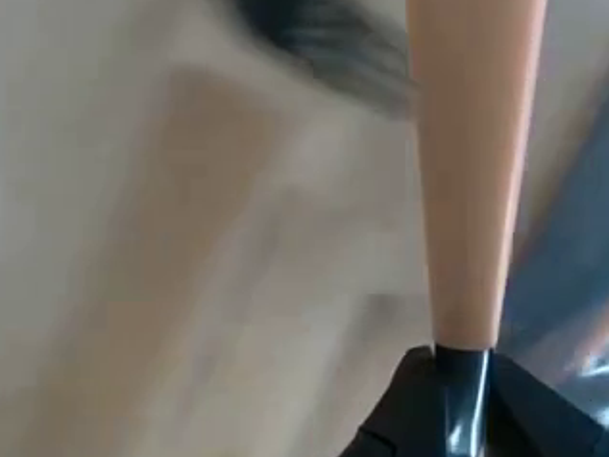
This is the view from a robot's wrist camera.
greater camera distance (the spot at (87, 402), the spot at (515, 77)) - the spot at (87, 402)
depth reading for the spot at (150, 81) - 19.4 cm
the spot at (10, 432) z-depth - 21.1 cm
the spot at (181, 95) depth estimate - 19.7 cm
the spot at (110, 70) depth (from camera) - 19.0 cm
the spot at (181, 95) ↔ the spot at (37, 192) distance - 4.9 cm
the spot at (37, 192) z-depth - 19.4 cm
